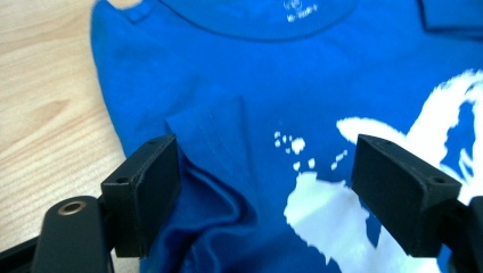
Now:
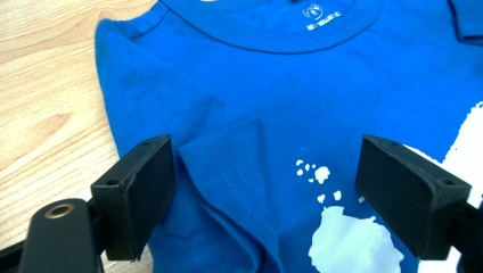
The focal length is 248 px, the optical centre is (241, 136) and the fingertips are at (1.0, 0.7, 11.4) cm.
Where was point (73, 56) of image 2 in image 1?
[70, 48]
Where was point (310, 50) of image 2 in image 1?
[289, 38]
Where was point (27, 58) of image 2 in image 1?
[26, 49]
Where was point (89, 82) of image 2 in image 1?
[86, 72]
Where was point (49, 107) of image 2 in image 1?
[47, 94]
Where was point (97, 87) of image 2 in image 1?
[94, 75]
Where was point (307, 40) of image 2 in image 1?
[286, 29]
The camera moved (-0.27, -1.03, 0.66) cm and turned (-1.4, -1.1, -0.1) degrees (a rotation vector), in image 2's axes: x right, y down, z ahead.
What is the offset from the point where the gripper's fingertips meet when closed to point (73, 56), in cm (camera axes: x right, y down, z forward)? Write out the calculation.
Match in image 1: (70, 48)
Lens distortion: small
Corrected for the turn = (70, 48) rotated by (1.4, 1.1, 0.1) degrees = (76, 42)
Shift in y = 42 - 56 = -14 px
Pixels from centre = 42 - 136 = -94 px
Depth = (focal length * move down - pixels from centre * move ahead) / shift = (248 * (-1.03) - (-94) * 0.66) / (-14) = (-255.44 - (-62.04)) / (-14) = -193.4 / (-14) = 13.8 cm
Right of the camera: about -9.5 cm
Down from the camera: about -4.5 cm
From the fingertips = (right, down, depth) - fingertips = (-9.5, -4.5, 13.8) - (1.0, 0.7, 11.4) = (-10.5, -5.2, 2.4) cm
Is that point where the fingertips would close? no
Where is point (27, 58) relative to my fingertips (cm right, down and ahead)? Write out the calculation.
Match in image 1: (26, 49)
Lens distortion: small
Corrected for the turn = (26, 49) rotated by (1.4, 1.1, 0.1) degrees = (33, 43)
Shift in y = 43 - 58 = -15 px
Pixels from centre = 43 - 136 = -93 px
Depth = (focal length * move down - pixels from centre * move ahead) / shift = (248 * (-1.03) - (-93) * 0.66) / (-15) = (-255.44 - (-61.38)) / (-15) = -194.06 / (-15) = 12.9 cm
Right of the camera = (x - centre x) * depth / focal length = (27 - 241) * 12.9 / 248 = -11.1 cm
Down from the camera = (y - centre y) * depth / focal length = (58 - 136) * 12.9 / 248 = -4.1 cm
From the fingertips = (right, down, depth) - fingertips = (-11.1, -4.1, 12.9) - (1.0, 0.7, 11.4) = (-12.1, -4.8, 1.5) cm
Is that point where the fingertips would close? no
